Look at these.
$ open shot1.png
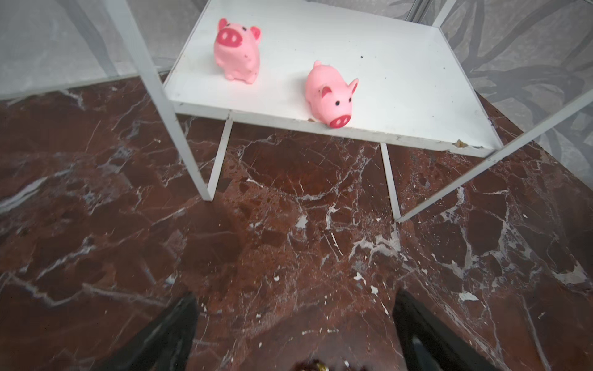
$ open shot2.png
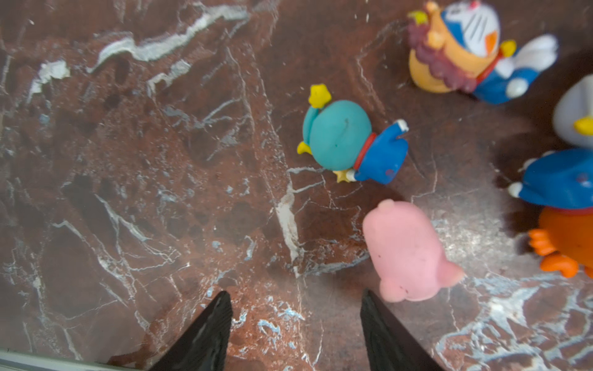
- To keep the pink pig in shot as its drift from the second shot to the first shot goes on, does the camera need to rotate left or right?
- Left
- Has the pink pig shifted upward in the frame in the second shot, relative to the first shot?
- No
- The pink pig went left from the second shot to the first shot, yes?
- Yes
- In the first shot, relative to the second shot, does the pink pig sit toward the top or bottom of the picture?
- Top
